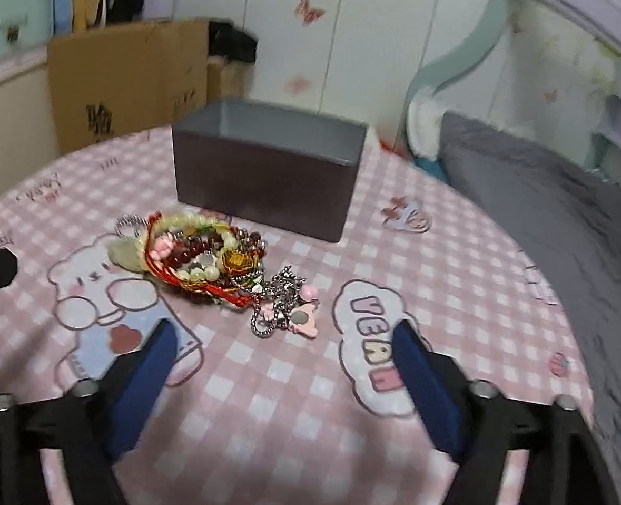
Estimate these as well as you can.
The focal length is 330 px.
1. Report the point-to-point distance between the spot at pixel [470, 7] and the spot at pixel [311, 378]. (Unit: m)
1.524m
2. Depth of the spot at pixel [242, 219] minus depth of the spot at pixel [257, 280], in m?
0.060m
3. Distance of the spot at pixel [311, 378] from the lens, in m?
0.162m
